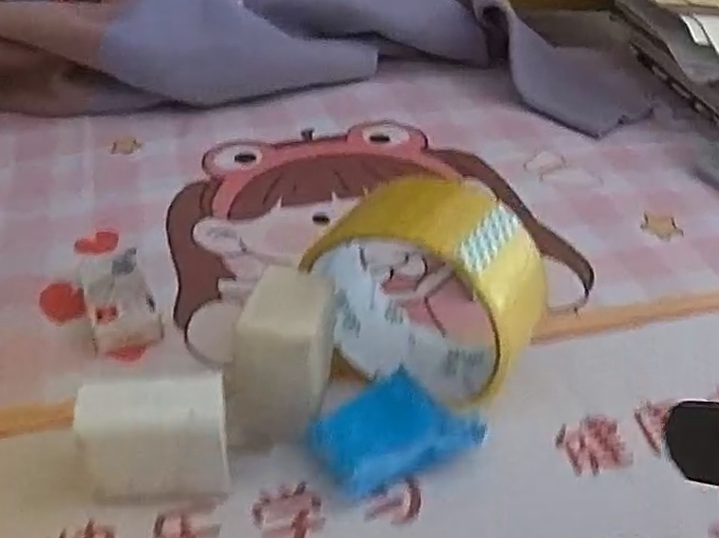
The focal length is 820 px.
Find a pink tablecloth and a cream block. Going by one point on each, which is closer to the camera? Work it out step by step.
Pink tablecloth: pixel (709, 258), depth ≈ 41.5 cm
Cream block: pixel (278, 353), depth ≈ 28.7 cm
Depths: 28.7 < 41.5
Closer: cream block
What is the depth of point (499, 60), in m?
0.584
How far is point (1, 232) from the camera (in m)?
0.426
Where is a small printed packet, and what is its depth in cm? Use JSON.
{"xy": [124, 305], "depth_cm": 35.3}
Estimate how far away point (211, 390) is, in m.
0.275
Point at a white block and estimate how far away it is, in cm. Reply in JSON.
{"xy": [155, 438], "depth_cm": 26.8}
